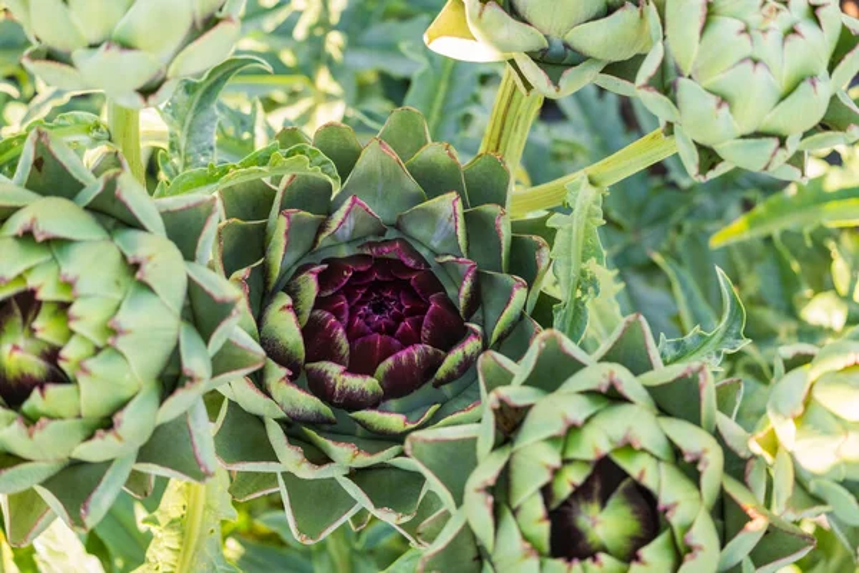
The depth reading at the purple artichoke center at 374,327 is 0.551 metres.
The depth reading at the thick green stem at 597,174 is 0.569 metres.
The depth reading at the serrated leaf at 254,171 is 0.529 metres.
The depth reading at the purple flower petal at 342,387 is 0.534 metres.
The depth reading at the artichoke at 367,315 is 0.551 metres.
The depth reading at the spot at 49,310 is 0.487 metres.
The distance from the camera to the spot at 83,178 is 0.494 metres.
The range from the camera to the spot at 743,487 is 0.488 metres.
